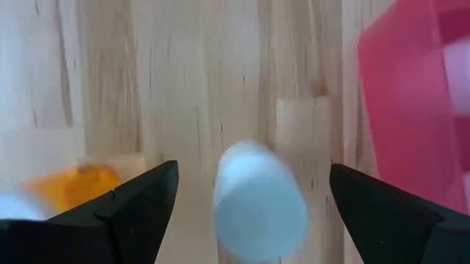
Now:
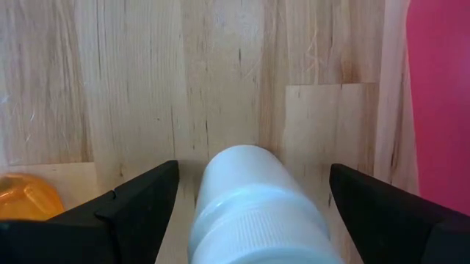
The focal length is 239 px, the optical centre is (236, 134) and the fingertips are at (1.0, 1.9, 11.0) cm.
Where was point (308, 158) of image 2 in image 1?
[294, 149]
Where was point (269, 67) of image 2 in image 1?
[265, 84]
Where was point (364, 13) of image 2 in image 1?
[328, 47]
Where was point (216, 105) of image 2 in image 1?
[228, 112]
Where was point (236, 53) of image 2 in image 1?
[241, 76]
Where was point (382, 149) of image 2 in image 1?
[348, 144]
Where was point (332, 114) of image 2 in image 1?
[310, 119]
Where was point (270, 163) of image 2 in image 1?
[266, 155]
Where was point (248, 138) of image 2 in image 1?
[251, 135]
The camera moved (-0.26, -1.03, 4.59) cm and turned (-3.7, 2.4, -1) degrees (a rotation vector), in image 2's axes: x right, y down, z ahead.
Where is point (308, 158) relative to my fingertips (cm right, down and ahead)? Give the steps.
Same point in image 1: (294, 149)
Lens distortion: small
Corrected for the turn = (294, 149) rotated by (3.7, -2.4, 1) degrees = (283, 134)
Parallax in x = 283 - 308 = -25 px
Pixels from centre = 283 - 236 = 47 px
Depth = (focal length * move right - pixels from centre * move ahead) / parallax = (239 * (-0.26) - 47 * 4.59) / (-25) = (-62.14 - 215.73) / (-25) = -277.87 / (-25) = 11.1 cm
Right of the camera = (x - centre x) * depth / focal length = (308 - 236) * 11.1 / 239 = 3.3 cm
Down from the camera = (y - centre y) * depth / focal length = (158 - 134) * 11.1 / 239 = 1.1 cm
Offset = (right, down, depth) - fingertips = (3.3, 1.1, 11.1) - (1.0, 1.9, 11.0) = (2.3, -0.8, 0.1) cm
Is that point where the fingertips would close? maybe
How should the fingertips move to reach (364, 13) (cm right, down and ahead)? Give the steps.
Same point in image 1: (328, 47)
Lens distortion: small
Corrected for the turn = (328, 47) rotated by (3.7, -2.4, 1) degrees = (321, 32)
Parallax in x = 321 - 364 = -43 px
Pixels from centre = 321 - 236 = 85 px
Depth = (focal length * move right - pixels from centre * move ahead) / parallax = (239 * (-0.26) - 85 * 4.59) / (-43) = (-62.14 - 390.15) / (-43) = -452.29 / (-43) = 10.5 cm
Right of the camera = (x - centre x) * depth / focal length = (364 - 236) * 10.5 / 239 = 5.6 cm
Down from the camera = (y - centre y) * depth / focal length = (13 - 134) * 10.5 / 239 = -5.3 cm
Offset = (right, down, depth) - fingertips = (5.6, -5.3, 10.5) - (1.0, 1.9, 11.0) = (4.6, -7.2, -0.5) cm
Is that point where the fingertips would close? no
